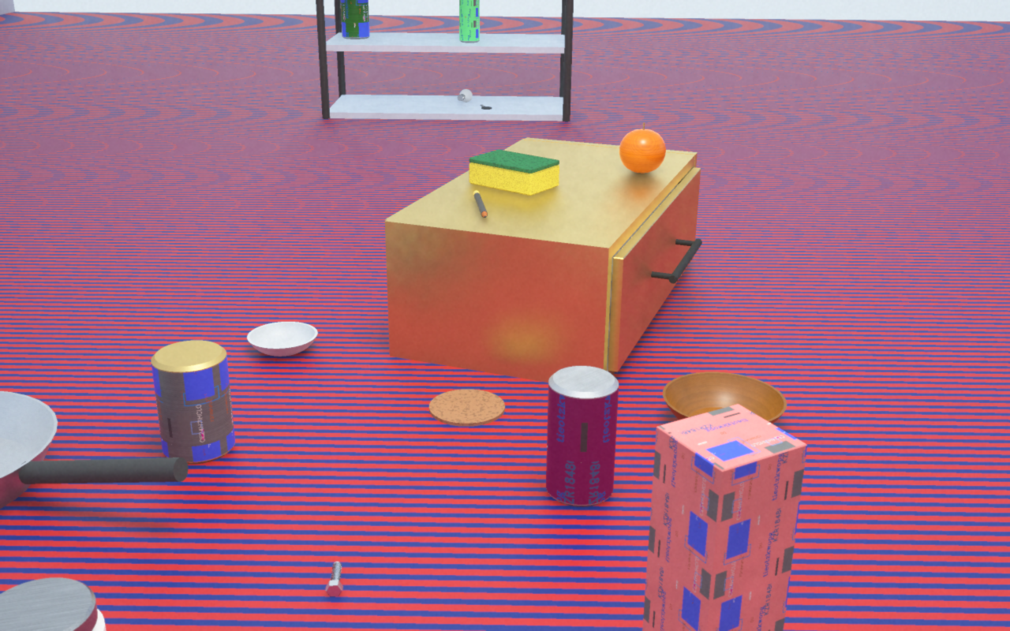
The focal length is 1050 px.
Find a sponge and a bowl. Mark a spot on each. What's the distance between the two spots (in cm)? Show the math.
Sponge: at (514, 172), depth: about 137.9 cm
Bowl: at (282, 337), depth: about 136.8 cm
Offset in the image plane: about 37.3 cm
Depth offset = 137.9 - 136.8 = 1.1 cm
Total distance = sqrt(offset in the image plane^2 + depth offset^2) = sqrt(37.3^2 + 1.1^2) = 37.3 cm
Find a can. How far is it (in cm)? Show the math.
Location: (581, 435)
Edge pixels: (578, 506), (584, 366)
Span in the image = sqrt((584 - 578)^2 + (506 - 366)^2) = 140 px
Real span: about 13.4 cm
Depth = focal length * real span / span in the image = 1050 * 13.4 / 140 = 100.5 cm
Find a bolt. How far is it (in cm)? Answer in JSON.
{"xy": [334, 580], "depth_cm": 87.2}
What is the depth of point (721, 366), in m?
1.309
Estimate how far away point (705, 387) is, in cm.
120.5
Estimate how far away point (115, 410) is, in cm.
118.4
